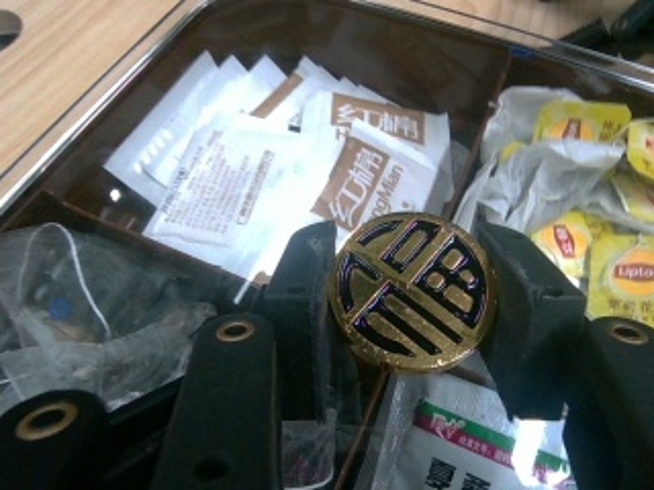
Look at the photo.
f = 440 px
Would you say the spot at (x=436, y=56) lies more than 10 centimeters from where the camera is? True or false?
true

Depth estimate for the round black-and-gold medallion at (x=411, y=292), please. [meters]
The depth is 0.086 meters.

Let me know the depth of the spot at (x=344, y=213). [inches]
Depth: 6.4 inches.

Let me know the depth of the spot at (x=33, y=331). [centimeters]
It's about 13.6 centimeters away.

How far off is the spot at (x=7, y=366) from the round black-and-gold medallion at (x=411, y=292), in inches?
4.4 inches

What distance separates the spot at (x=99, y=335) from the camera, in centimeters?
I'd estimate 13.7 centimeters.

